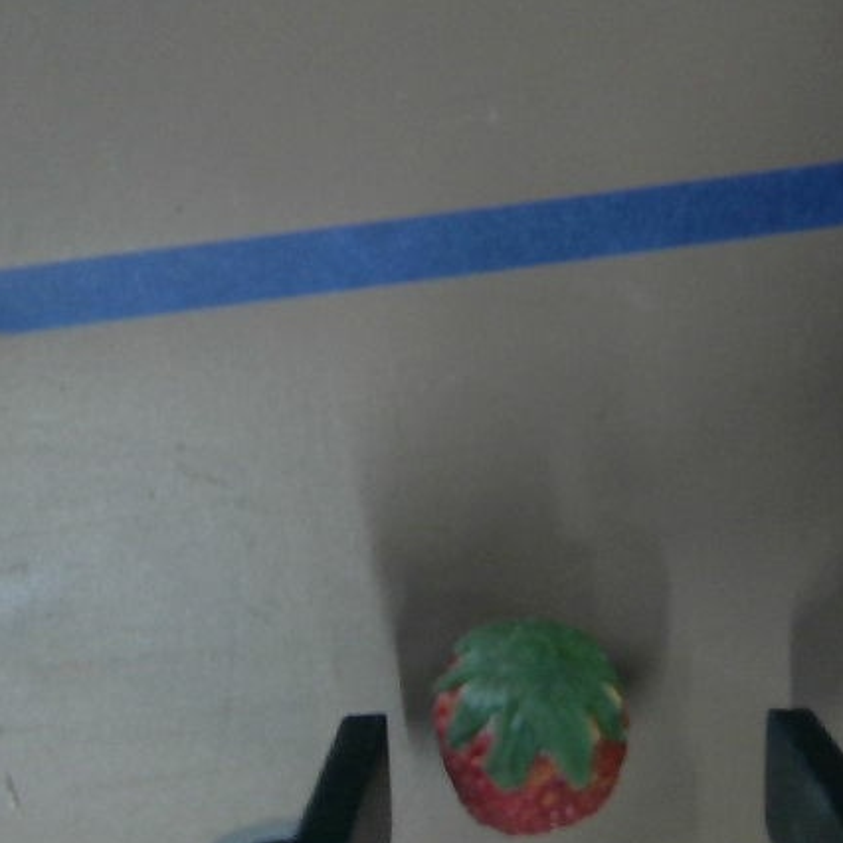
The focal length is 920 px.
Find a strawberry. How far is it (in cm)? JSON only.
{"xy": [527, 709], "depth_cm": 13.4}
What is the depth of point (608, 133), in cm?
14.3
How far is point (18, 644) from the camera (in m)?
0.157
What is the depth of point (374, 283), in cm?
14.6
